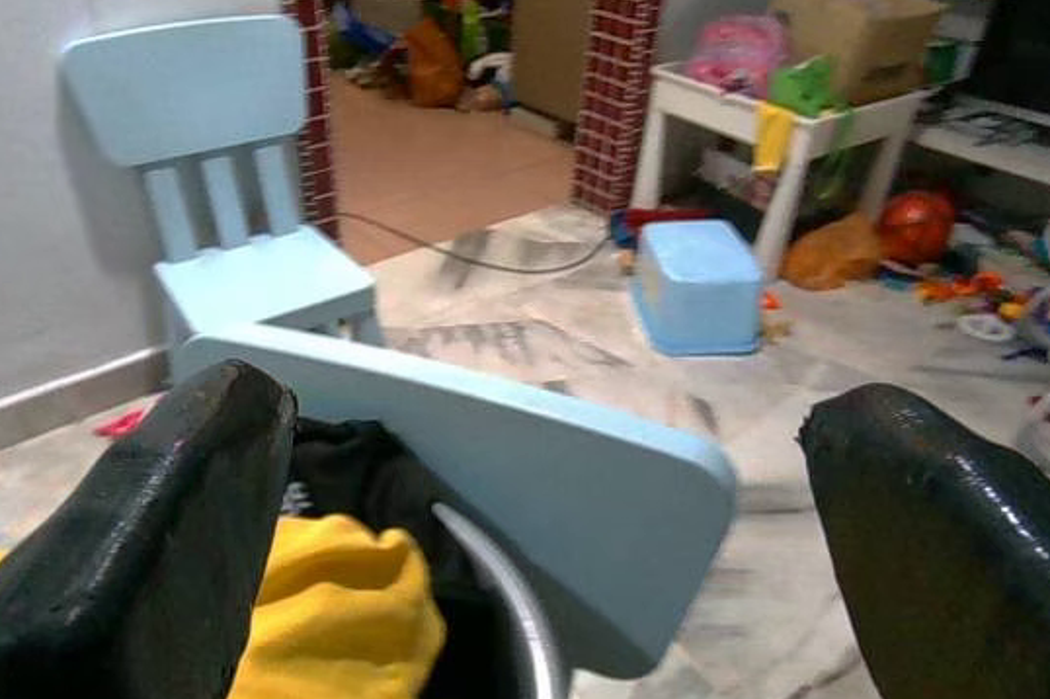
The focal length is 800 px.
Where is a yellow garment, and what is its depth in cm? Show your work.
Pixel: (773, 122)
Opposite edges: (770, 171), (776, 105)
Size in the image = sqrt((776 - 770)**2 + (171 - 105)**2) = 66 px
True size ~ 13.5 cm
Depth = focal length * true size / size in the image = 800 * 13.5 / 66 = 163.6 cm
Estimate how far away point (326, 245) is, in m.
1.36
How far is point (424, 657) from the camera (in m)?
0.38
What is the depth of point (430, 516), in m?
0.46
